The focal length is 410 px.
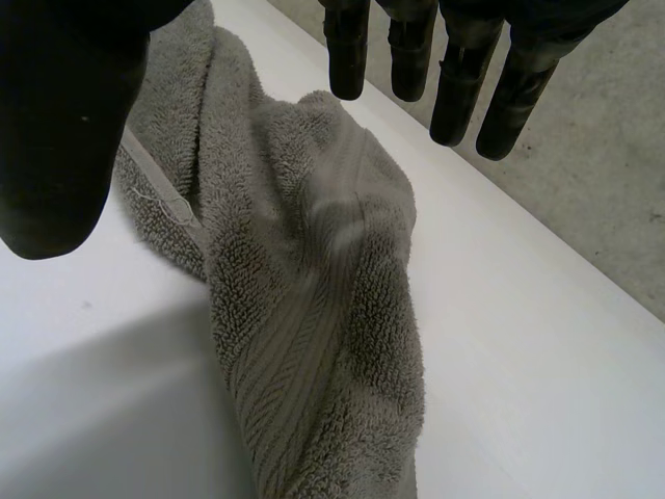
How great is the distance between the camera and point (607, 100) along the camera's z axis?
590 mm

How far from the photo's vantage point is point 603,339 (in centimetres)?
48.8

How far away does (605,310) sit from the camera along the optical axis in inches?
21.48

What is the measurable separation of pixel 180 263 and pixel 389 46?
2.081ft

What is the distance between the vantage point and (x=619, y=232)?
61.7cm

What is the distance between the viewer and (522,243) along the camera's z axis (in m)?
0.577

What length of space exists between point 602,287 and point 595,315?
0.097 meters

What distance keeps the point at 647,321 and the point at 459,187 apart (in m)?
0.329

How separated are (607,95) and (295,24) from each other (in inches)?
23.26

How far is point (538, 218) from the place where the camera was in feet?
2.210

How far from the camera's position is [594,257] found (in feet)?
2.106

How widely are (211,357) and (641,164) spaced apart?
64.6 cm

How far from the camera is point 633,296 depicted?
0.624 meters

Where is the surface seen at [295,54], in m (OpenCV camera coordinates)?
(-0.058, -0.331, 0.706)

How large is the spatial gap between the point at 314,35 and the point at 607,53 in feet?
1.702

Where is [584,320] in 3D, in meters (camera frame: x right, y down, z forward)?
(0.314, 0.092, 0.499)

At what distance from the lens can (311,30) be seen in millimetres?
831

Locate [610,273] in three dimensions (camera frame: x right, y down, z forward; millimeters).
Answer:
(440, 44, 635)
